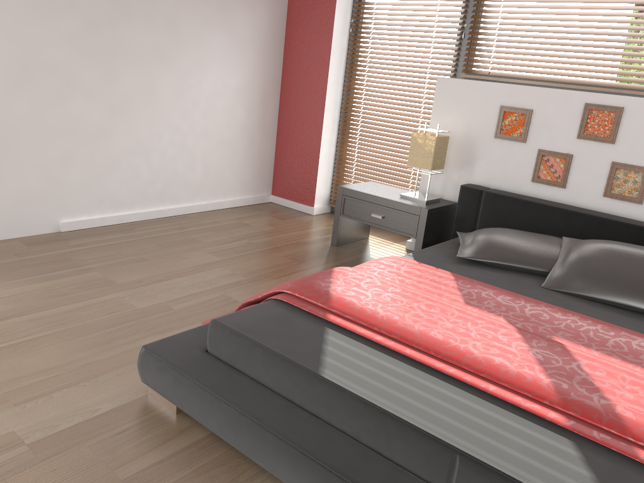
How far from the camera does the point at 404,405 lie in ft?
4.92

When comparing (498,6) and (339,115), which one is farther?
(339,115)

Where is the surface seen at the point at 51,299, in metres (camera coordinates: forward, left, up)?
(2.59, 1.26, -0.27)

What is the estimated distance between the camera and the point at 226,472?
1622 millimetres

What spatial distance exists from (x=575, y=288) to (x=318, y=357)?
139 cm

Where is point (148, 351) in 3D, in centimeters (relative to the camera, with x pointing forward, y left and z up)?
(187, 58, -37)

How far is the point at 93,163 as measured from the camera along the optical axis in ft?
11.8

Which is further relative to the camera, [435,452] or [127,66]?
[127,66]

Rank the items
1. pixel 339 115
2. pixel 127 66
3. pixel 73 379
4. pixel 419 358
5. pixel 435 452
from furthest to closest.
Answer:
pixel 339 115, pixel 127 66, pixel 73 379, pixel 419 358, pixel 435 452

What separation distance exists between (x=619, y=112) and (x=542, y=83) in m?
0.61

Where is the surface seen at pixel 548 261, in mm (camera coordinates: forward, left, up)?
(2701, -1095, -99)

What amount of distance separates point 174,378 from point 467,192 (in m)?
2.30

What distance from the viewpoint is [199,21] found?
12.8 ft

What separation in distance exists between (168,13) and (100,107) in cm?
80

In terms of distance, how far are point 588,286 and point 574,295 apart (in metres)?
0.07

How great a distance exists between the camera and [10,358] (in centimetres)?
207

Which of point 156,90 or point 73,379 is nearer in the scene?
point 73,379

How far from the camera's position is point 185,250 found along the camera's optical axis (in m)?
3.45

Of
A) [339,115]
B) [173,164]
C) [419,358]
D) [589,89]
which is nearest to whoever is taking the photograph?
[419,358]

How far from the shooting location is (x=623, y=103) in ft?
9.91

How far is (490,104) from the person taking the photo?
3.48m

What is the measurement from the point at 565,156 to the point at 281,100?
239cm

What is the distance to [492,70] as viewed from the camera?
12.4 feet
